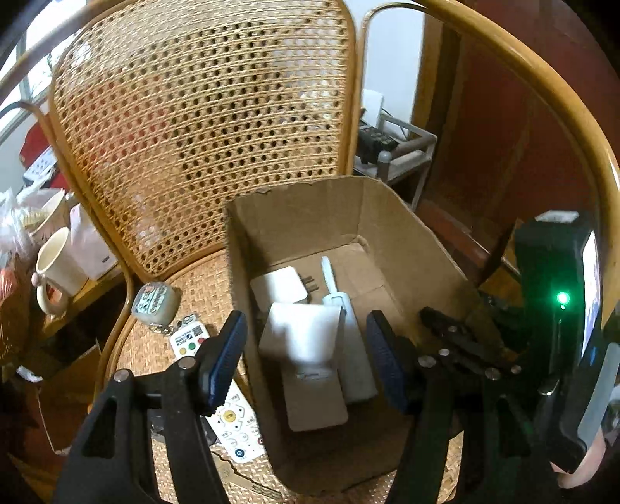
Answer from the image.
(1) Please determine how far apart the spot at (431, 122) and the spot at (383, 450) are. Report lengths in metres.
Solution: Looks like 0.977 metres.
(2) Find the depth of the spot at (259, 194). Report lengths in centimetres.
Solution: I'd say 23.1 centimetres.
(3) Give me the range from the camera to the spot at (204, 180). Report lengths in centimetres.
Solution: Close to 26.1 centimetres.
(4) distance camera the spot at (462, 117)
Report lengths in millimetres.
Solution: Looks like 688 millimetres.
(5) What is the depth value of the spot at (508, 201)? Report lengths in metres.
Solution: The spot at (508, 201) sits about 0.699 metres away.
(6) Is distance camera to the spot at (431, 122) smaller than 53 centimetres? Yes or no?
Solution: no
